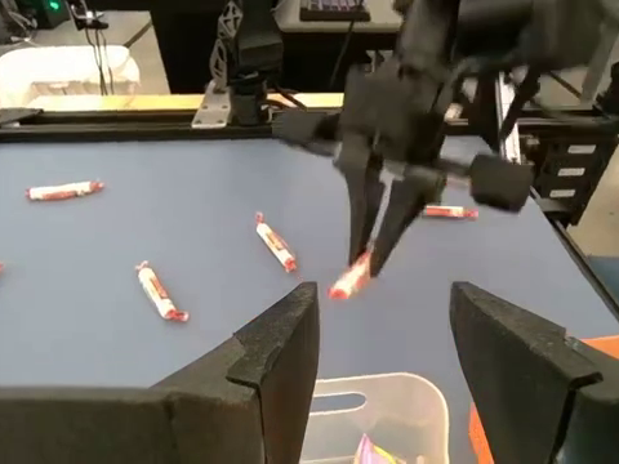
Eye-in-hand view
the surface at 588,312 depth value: 35.7 centimetres
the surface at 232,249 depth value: 44.4 centimetres
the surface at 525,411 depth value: 6.8 centimetres
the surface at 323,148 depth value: 32.6 centimetres
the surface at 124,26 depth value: 357.1 centimetres
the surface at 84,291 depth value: 40.4 centimetres
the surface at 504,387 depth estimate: 7.5 centimetres
